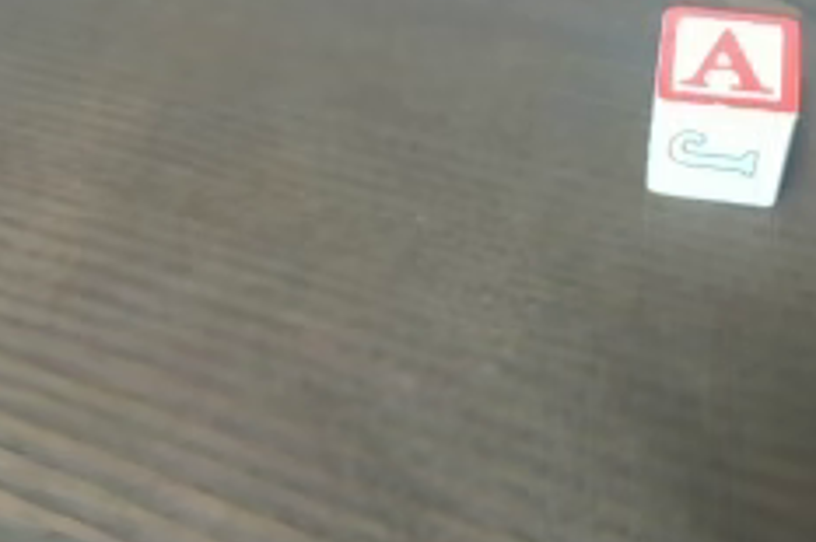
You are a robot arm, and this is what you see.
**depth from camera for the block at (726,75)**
Roughly 24.0 centimetres

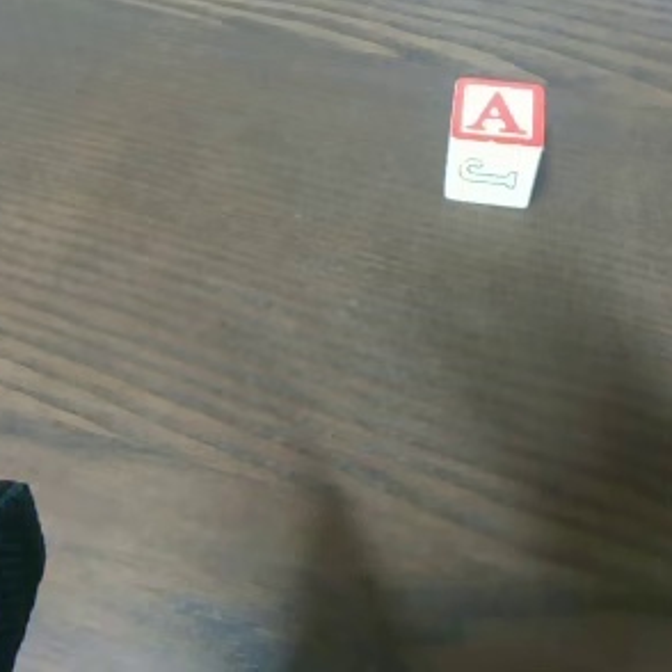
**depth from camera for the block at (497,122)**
Roughly 24.0 centimetres

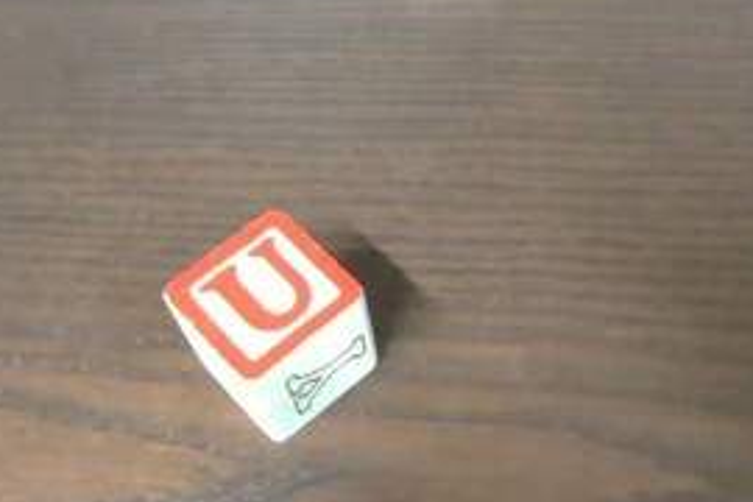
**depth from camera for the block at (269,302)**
Roughly 17.8 centimetres

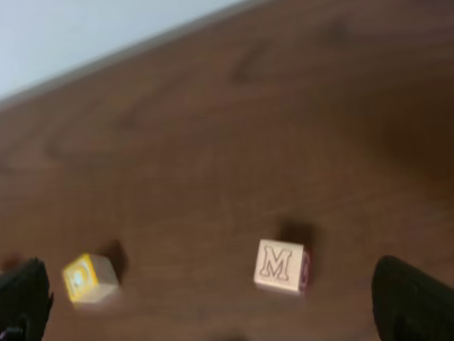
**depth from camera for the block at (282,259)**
Roughly 24.4 centimetres

